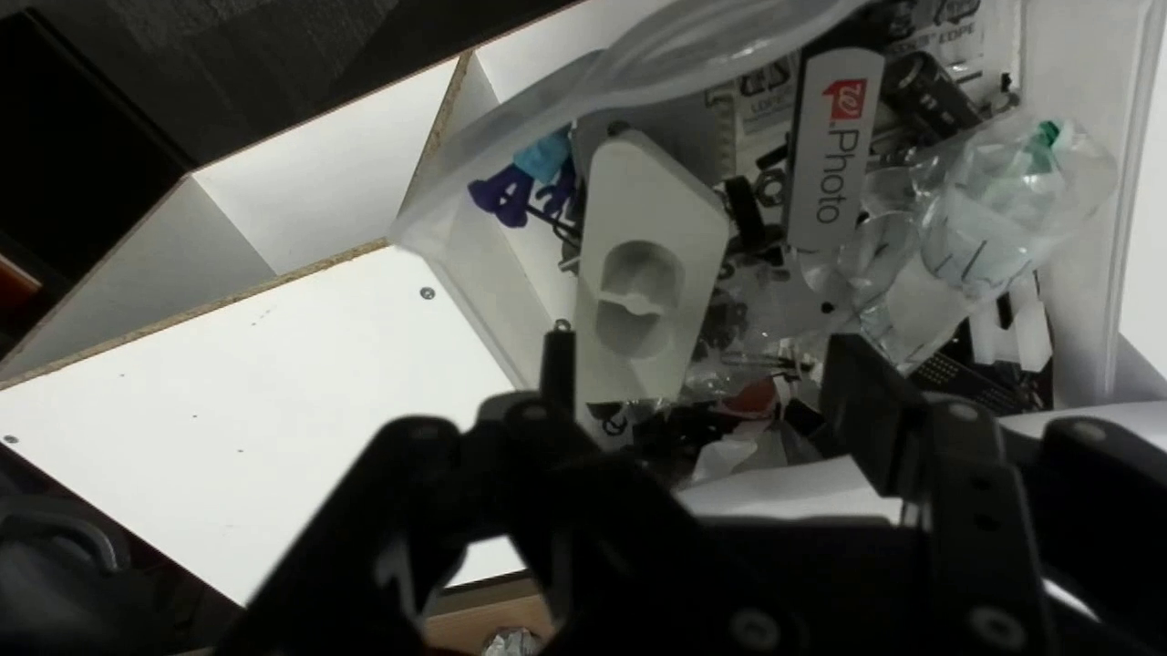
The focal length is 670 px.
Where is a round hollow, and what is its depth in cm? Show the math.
Pixel: (645, 275)
Opposite edges: (604, 294), (676, 305)
Size in the image = sqrt((676 - 604)^2 + (305 - 294)^2) = 73 px
Real size ≈ 2.0 cm
Distance = focal length * real size / size in the image = 670 * 2.0 / 73 = 18.4 cm
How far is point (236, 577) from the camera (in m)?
0.51
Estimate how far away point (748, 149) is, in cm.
17.0
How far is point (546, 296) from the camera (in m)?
0.20
